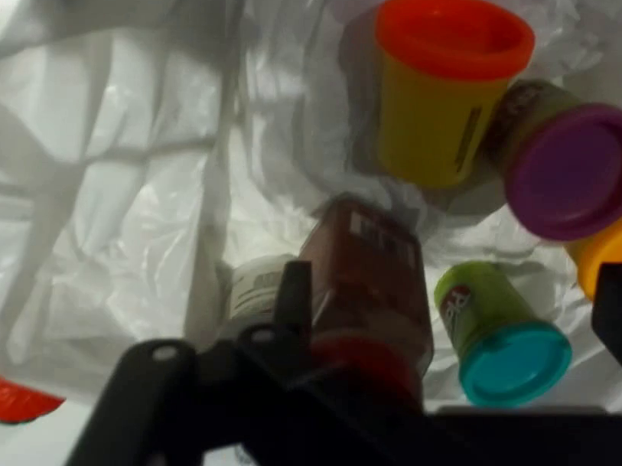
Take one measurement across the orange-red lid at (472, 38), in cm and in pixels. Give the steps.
Physical size ≈ 5.0 cm
Edges: (375, 28), (534, 45)
Apparent size = √((534 − 375)² + (45 − 28)²) = 160 px
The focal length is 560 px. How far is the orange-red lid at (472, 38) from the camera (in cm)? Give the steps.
Depth = focal length × physical size / apparent size = 560 × 5.0 / 160 = 17.5 cm
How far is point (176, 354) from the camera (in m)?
0.108
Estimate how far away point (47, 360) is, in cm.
17.7
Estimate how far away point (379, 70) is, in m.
0.208
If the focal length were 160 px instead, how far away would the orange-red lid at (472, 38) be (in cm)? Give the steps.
Depth = focal length × physical size / apparent size = 160 × 5.0 / 160 = 5.0 cm
